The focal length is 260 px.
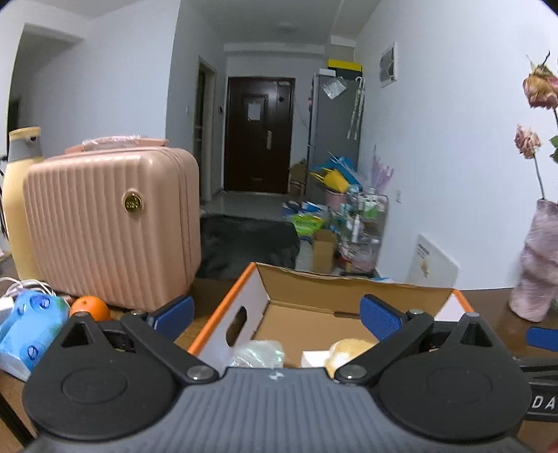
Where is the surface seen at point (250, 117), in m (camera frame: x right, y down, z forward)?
(-0.479, -2.018, 4.244)

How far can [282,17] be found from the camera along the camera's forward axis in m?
2.529

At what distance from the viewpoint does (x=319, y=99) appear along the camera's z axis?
2518mm

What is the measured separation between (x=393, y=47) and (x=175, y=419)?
2.283 m

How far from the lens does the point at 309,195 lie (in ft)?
9.551

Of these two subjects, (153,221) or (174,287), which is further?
(174,287)

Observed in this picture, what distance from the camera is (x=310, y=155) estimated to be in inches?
108.60

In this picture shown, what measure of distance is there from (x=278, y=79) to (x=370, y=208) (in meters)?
3.403

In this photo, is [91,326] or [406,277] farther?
[406,277]

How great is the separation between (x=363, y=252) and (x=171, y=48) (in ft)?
8.552

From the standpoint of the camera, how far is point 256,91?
13.362 ft

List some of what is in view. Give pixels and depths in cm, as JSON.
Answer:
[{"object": "ribbed pink case", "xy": [111, 227], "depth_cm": 28.6}]

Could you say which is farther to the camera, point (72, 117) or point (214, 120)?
point (214, 120)

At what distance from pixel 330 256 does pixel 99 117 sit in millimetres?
2773

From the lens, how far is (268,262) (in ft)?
3.731

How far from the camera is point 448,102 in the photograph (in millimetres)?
958

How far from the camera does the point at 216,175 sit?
14.056 feet

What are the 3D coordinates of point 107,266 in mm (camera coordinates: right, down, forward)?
(-238, 47, 306)
